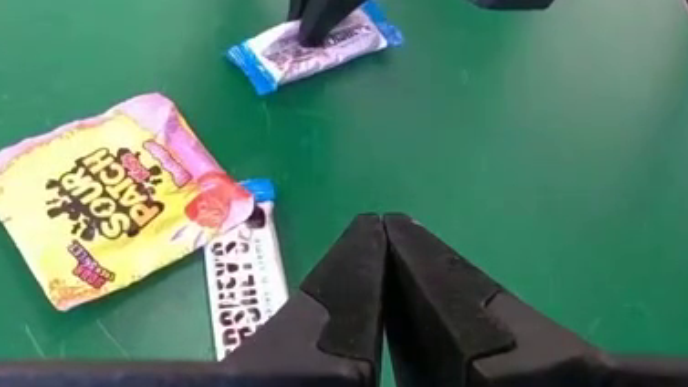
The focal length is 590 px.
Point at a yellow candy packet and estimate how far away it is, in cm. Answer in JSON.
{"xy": [112, 196], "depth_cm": 21.8}
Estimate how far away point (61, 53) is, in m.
0.261
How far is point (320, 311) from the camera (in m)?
0.068
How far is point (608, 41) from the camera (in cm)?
38.9
